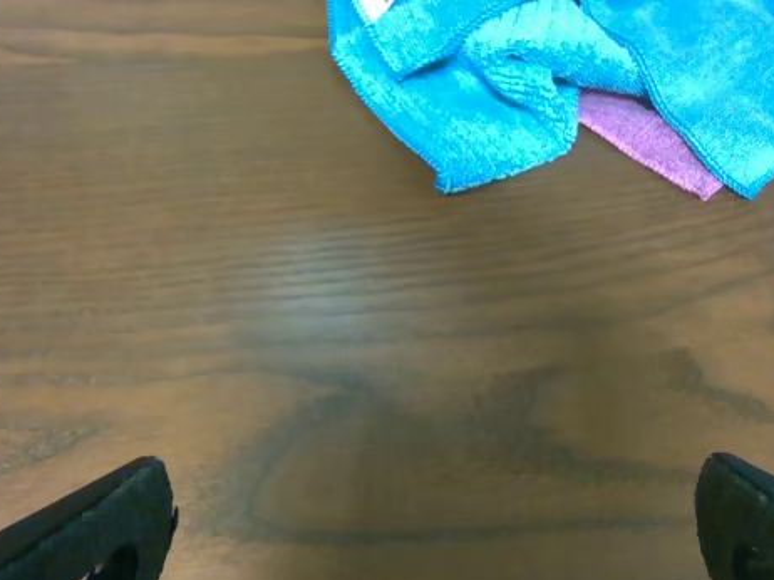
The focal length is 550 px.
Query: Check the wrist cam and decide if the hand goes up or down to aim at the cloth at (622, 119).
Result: up
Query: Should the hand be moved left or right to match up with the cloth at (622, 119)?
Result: right
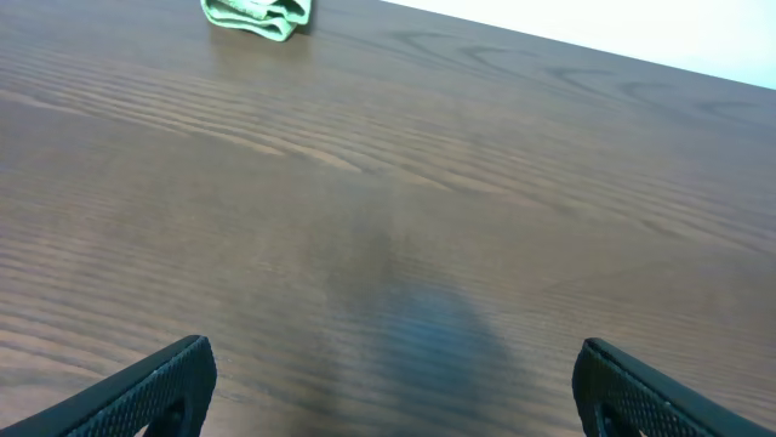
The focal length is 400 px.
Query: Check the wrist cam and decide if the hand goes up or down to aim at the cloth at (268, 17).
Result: up
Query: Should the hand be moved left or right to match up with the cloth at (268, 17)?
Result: left
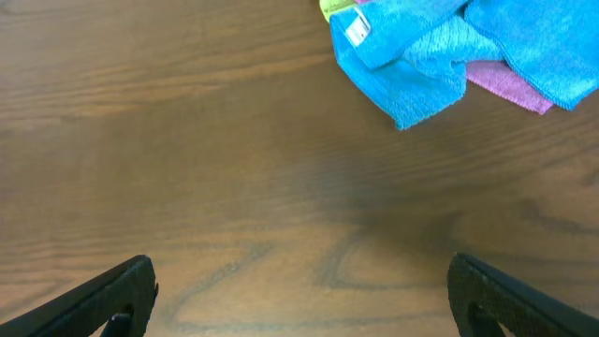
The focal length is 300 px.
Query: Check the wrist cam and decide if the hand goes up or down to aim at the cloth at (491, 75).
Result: up
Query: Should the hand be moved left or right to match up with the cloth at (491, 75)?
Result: right
